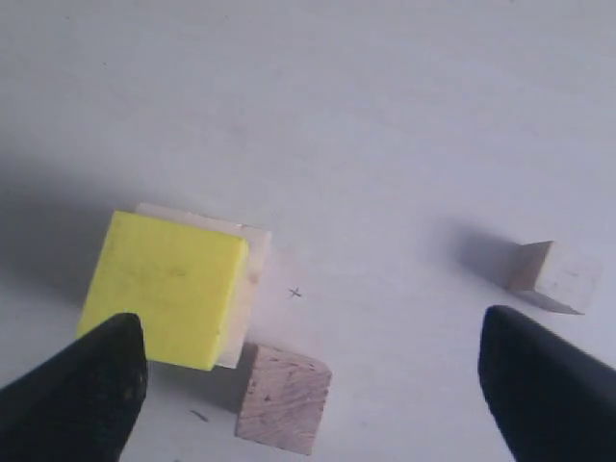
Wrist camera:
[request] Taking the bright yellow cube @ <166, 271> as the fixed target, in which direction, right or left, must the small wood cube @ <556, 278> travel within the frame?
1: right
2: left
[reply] 2: left
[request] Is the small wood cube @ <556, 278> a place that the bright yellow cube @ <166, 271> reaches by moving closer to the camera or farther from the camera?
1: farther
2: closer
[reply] 1: farther
